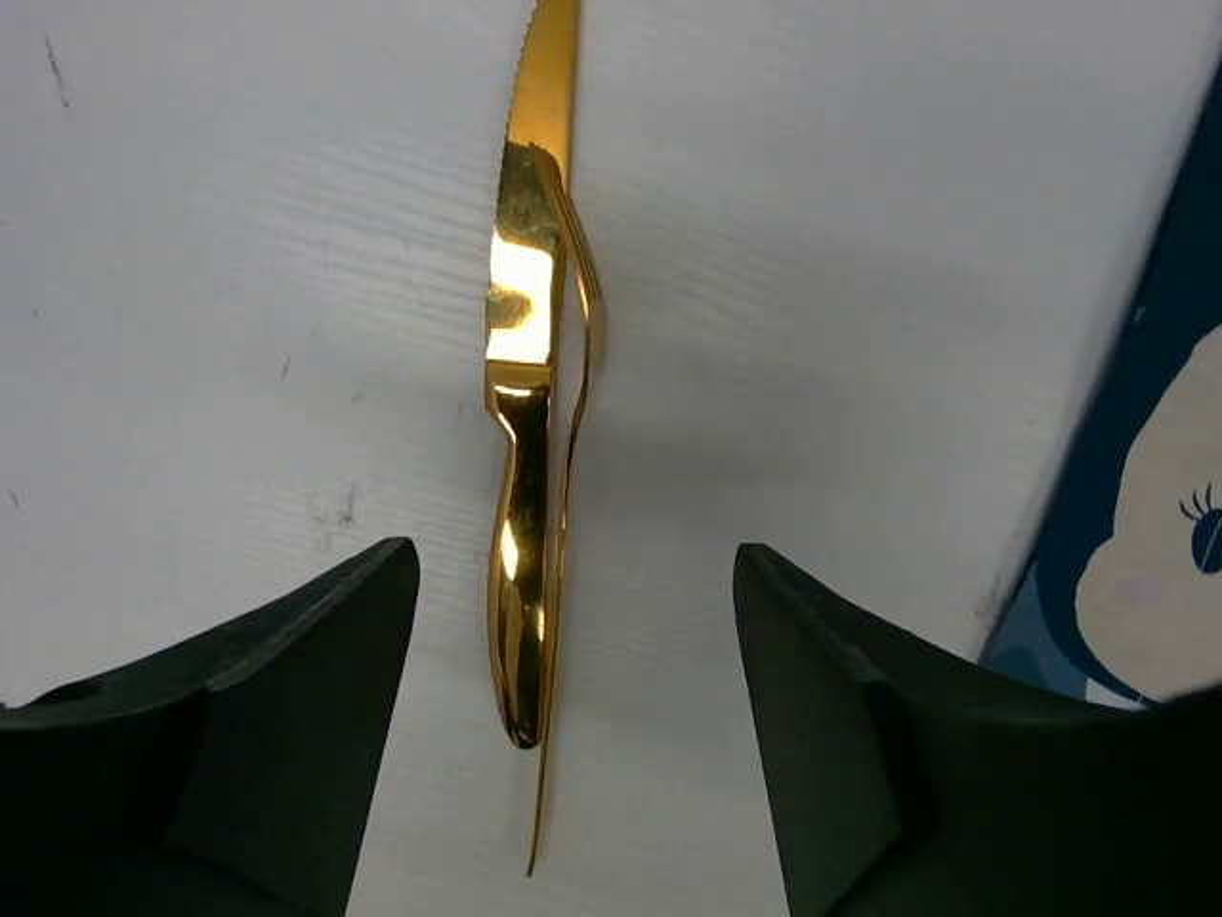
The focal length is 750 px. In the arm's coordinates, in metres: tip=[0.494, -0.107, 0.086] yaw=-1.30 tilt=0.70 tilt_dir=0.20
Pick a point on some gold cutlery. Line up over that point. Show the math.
Gold cutlery: pixel (526, 421)
Going straight down, the gripper lands at: (572, 491)
Gap right in the picture: about -0.012 m
Gap up in the picture: about 0.020 m
Picture right, in the arm's axes = (cos(yaw), sin(yaw)) = (cos(-1.30), sin(-1.30)) = (0.267, -0.964)
Picture up, in the arm's axes = (-sin(yaw), cos(yaw)) = (0.964, 0.267)
Move = gap right * picture right + gap up * picture up = -0.012 * (0.267, -0.964) + 0.020 * (0.964, 0.267) = (0.016, 0.017) m
Target = tip + move = (0.494, -0.107) + (0.016, 0.017) = (0.510, -0.090) m
Distance to move = sqrt(0.016^2 + 0.017^2) = 0.023 m
Lined up before the move (within 0.02 m)? 0.023 >= 0.02, so no
